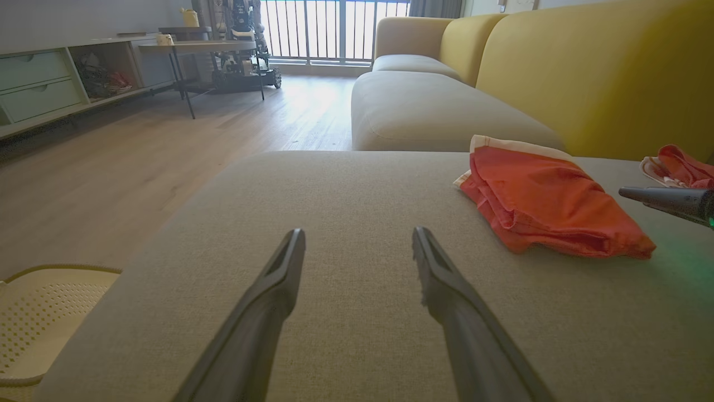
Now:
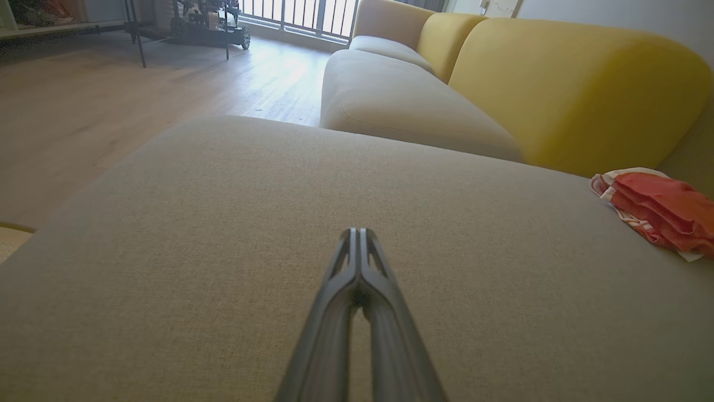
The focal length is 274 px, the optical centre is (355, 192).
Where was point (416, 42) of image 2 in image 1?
[437, 51]
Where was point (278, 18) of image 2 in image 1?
[303, 54]
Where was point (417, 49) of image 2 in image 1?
[439, 58]
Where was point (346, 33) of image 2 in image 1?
[368, 56]
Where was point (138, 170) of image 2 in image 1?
[200, 210]
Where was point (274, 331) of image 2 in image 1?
[326, 339]
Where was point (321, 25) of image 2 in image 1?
[344, 53]
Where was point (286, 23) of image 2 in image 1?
[312, 58]
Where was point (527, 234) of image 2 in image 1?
hidden
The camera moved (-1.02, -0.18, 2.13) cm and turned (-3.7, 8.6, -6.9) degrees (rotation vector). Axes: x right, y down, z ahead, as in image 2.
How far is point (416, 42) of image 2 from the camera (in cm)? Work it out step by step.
Same point in image 1: (437, 51)
Lens distortion: small
With the camera's turn undone = (437, 51) rotated by (3.7, -8.6, 6.9) degrees = (413, 42)
Shift in x = 413 - 416 = -3 px, too small to triangulate
Depth by eye ~ 251.1 cm
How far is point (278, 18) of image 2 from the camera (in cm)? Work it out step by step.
Same point in image 1: (303, 54)
Lens distortion: small
With the camera's turn undone = (303, 54) rotated by (3.7, -8.6, 6.9) degrees = (276, 17)
Shift in x = 276 - 278 = -2 px, too small to triangulate
Depth by eye ~ 344.6 cm
